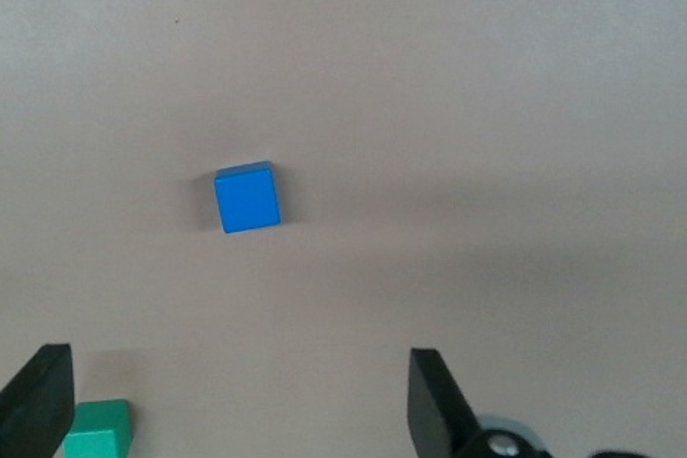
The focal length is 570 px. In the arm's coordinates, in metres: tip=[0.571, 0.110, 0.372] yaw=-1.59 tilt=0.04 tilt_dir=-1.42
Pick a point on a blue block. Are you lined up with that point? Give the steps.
Blue block: pixel (245, 192)
Spot straight below the gripper: (252, 182)
Offset right in the image ≈ -0.006 m
Offset up in the image ≈ -0.009 m
Image right, in the arm's axes = (cos(yaw), sin(yaw)) = (cos(-1.59), sin(-1.59)) = (-0.019, -1.000)
Image up, in the arm's axes = (-sin(yaw), cos(yaw)) = (1.000, -0.019)
Move = offset right · image right + offset up · image up = -0.006 · (-0.019, -1.000) + (-0.009) · (1.000, -0.019) = (-0.009, 0.006) m
New position = tip + move = (0.571, 0.110) + (-0.009, 0.006) = (0.562, 0.116) m
Distance to move = √((-0.009)² + 0.006²) = 0.011 m
Lined up (within 0.02 m)? 0.011 < 0.02, so yes
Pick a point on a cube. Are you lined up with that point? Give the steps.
Cube: pixel (98, 439)
Spot straight below the gripper: (252, 182)
Offset right in the image ≈ -0.145 m
Offset up in the image ≈ -0.236 m
Image right, in the arm's axes = (cos(yaw), sin(yaw)) = (cos(-1.59), sin(-1.59)) = (-0.019, -1.000)
Image up, in the arm's axes = (-sin(yaw), cos(yaw)) = (1.000, -0.019)
Move = offset right · image right + offset up · image up = -0.145 · (-0.019, -1.000) + (-0.236) · (1.000, -0.019) = (-0.233, 0.149) m
New position = tip + move = (0.571, 0.110) + (-0.233, 0.149) = (0.338, 0.259) m
Distance to move = √((-0.233)² + 0.149²) = 0.277 m
Lined up (within 0.02 m)? 0.277 ≥ 0.02, so no
